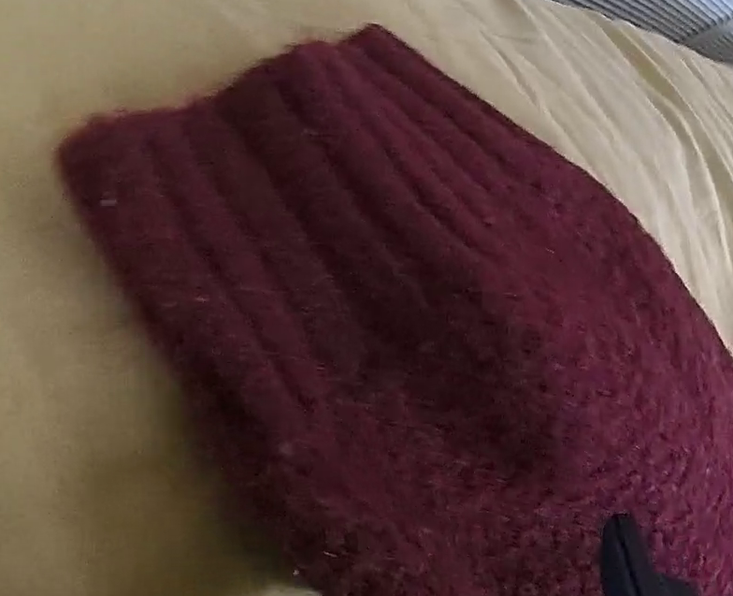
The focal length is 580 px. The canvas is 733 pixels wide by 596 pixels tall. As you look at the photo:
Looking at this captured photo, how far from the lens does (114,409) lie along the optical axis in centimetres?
10.2

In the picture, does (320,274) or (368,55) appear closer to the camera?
(320,274)

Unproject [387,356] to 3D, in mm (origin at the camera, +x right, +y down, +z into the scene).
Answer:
(4, 12, 121)

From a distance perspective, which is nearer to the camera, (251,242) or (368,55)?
(251,242)

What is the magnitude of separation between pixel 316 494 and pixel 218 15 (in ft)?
0.437

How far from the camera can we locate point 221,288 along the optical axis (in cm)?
11.1

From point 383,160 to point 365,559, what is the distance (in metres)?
0.093

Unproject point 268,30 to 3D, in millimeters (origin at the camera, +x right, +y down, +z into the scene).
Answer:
(-33, -80, 159)

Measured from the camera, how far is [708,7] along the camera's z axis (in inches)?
33.07

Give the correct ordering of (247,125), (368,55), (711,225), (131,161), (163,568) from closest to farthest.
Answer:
(163,568)
(131,161)
(247,125)
(368,55)
(711,225)

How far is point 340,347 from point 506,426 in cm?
4.0

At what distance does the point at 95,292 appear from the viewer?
0.353ft

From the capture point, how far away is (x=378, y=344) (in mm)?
122

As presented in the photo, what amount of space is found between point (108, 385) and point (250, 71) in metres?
0.089

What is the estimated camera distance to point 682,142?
11.22 inches

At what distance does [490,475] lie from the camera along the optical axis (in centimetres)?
11.6

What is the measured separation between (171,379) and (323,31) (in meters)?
0.120

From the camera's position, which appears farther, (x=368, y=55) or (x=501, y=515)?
(x=368, y=55)

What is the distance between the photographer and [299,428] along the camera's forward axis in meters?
0.102

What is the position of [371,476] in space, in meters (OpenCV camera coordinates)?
(0.000, 0.033, 0.104)

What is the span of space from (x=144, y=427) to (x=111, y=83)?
0.267 feet

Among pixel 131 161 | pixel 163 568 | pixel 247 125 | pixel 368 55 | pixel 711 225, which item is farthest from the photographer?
pixel 711 225

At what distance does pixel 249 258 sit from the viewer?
4.61 inches
